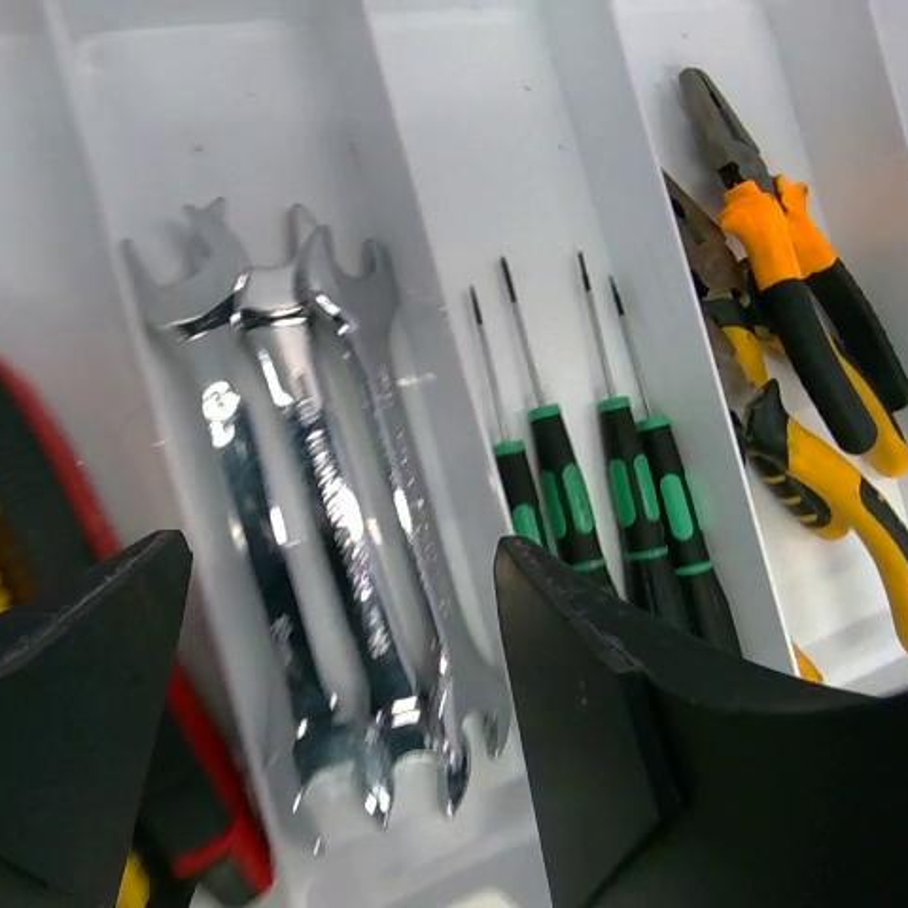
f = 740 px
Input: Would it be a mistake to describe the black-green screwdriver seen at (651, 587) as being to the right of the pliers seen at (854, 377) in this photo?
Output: yes
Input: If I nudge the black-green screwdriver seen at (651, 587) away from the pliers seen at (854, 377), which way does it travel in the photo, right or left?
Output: left
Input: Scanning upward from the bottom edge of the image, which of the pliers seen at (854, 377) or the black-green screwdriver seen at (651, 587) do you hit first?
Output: the black-green screwdriver
